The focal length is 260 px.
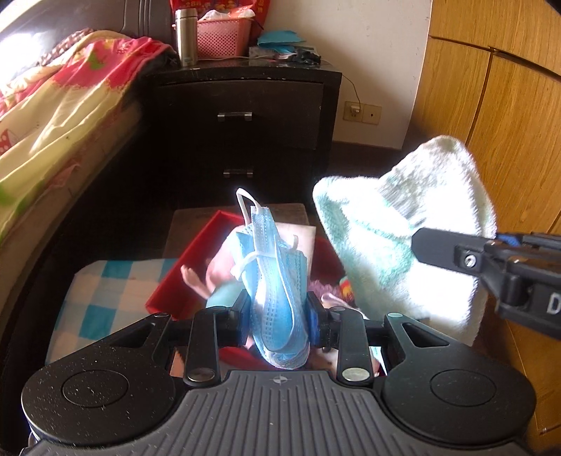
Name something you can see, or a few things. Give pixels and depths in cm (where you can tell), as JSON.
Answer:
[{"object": "wooden wardrobe", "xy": [498, 105]}, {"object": "red box", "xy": [191, 270]}, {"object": "dark nightstand", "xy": [245, 116], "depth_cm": 62.1}, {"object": "towel", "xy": [396, 246]}, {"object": "blue face mask", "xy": [277, 281], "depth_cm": 12.5}, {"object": "blue-and-white checked cloth", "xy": [105, 291], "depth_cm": 33.6}]

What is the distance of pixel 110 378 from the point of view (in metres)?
0.05

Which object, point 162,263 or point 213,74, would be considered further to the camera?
point 213,74

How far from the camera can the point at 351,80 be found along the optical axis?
2.991 feet

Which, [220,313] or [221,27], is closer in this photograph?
[220,313]

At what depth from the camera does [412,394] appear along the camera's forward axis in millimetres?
50

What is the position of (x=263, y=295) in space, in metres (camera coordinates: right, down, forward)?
(-0.008, 0.028, 0.122)

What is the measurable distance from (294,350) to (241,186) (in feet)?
2.40

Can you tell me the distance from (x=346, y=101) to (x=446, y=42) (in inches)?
20.16

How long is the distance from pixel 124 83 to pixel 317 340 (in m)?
0.68

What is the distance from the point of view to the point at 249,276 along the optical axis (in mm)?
132

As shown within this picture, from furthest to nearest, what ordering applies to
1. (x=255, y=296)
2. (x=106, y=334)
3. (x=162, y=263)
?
(x=162, y=263) → (x=106, y=334) → (x=255, y=296)

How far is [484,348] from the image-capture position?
533 millimetres

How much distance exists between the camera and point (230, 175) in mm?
774

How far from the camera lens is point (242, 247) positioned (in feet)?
0.47

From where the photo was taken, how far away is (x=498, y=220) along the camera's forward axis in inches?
20.89

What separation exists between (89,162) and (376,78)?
1.06 metres

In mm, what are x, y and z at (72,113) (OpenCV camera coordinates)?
(-437, -260, 374)
